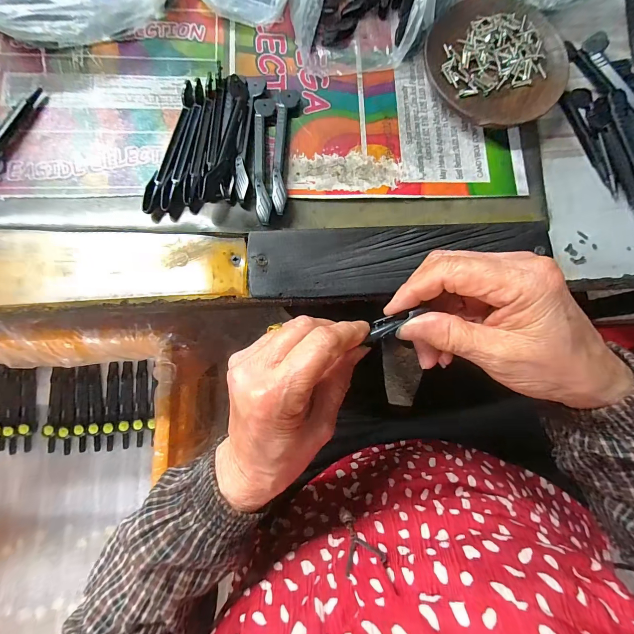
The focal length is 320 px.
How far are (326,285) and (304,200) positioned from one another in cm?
7.1

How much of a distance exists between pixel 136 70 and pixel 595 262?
39.9 cm

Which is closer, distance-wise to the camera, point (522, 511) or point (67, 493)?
point (522, 511)

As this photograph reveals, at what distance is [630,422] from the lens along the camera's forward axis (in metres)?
0.17

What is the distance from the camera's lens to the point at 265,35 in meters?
0.27

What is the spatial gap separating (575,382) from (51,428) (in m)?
0.62

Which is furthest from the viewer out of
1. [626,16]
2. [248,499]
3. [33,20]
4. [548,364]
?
[626,16]

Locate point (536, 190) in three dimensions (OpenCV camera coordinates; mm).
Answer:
(179, -104, 261)

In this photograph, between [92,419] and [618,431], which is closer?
[618,431]

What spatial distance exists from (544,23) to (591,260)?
0.676 feet

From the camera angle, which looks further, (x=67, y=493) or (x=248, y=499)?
(x=67, y=493)

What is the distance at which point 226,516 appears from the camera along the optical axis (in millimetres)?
183

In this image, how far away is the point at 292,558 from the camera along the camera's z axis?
22.9 cm

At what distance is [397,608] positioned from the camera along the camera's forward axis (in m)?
0.18

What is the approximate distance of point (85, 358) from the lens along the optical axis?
14.67 inches

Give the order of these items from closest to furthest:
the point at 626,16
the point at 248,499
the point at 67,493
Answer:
the point at 248,499
the point at 626,16
the point at 67,493

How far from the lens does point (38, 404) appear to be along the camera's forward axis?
0.47 m

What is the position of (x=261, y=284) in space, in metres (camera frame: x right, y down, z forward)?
(-0.039, -0.023, 0.224)

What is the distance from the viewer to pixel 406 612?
0.17 meters

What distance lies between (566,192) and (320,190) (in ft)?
0.67

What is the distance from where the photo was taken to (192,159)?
23.4 centimetres

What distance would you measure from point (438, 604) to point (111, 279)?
0.923 ft

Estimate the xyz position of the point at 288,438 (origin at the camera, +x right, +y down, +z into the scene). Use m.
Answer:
(-0.015, 0.063, 0.164)
